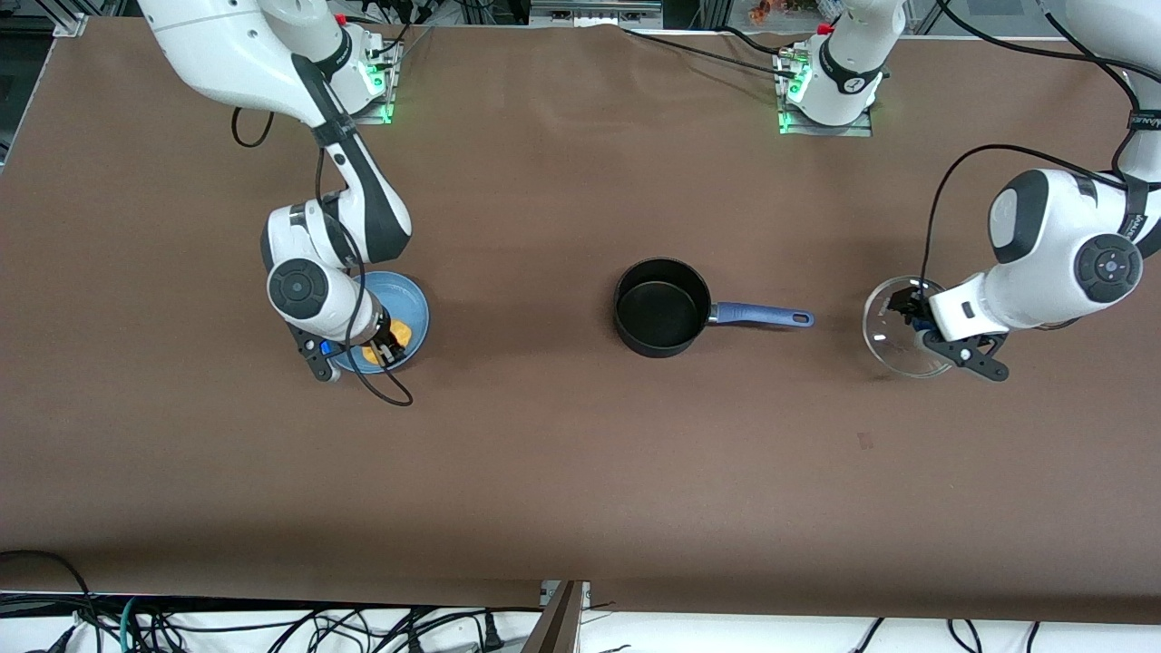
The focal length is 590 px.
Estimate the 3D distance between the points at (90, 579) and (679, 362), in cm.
105.2
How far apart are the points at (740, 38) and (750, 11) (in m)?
1.038
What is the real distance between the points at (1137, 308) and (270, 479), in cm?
162.4
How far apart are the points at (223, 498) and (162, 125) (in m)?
0.807
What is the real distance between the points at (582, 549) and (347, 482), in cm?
41.7
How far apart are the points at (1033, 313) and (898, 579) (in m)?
0.526
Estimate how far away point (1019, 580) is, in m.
0.970
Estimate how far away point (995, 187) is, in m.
1.209
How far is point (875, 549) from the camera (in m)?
0.985
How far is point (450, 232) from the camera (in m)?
1.174
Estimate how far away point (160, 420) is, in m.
1.052
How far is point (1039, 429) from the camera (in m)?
1.050
